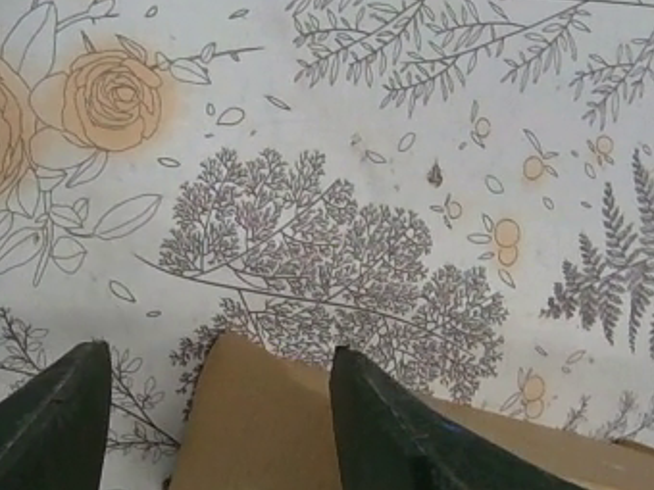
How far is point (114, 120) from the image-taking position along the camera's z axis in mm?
193

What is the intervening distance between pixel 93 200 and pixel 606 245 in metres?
0.191

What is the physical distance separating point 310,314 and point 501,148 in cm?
8.7

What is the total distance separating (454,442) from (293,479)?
0.078 meters

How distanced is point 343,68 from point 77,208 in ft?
0.290

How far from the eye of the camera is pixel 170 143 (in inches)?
7.95

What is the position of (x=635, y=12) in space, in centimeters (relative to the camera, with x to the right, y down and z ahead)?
(10.8, -8.2, 28.4)

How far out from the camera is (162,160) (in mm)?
201

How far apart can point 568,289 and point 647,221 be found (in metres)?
0.044

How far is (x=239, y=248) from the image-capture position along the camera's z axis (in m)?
0.216

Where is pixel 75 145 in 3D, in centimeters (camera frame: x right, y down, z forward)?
(-6.5, -2.6, 18.9)

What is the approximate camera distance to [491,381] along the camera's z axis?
27.2 centimetres

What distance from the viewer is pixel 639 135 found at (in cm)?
29.3

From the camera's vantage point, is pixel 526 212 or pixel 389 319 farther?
pixel 526 212

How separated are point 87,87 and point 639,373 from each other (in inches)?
9.37

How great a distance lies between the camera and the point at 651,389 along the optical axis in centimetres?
31.5

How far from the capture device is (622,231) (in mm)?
295

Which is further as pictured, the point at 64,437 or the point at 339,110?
the point at 339,110

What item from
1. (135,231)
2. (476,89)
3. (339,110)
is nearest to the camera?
(135,231)

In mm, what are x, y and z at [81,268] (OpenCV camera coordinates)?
(-65, 6, 193)

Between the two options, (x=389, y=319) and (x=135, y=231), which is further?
(x=389, y=319)

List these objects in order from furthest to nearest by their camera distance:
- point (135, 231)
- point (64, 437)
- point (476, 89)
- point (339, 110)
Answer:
point (476, 89), point (339, 110), point (135, 231), point (64, 437)

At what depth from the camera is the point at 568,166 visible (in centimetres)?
27.7
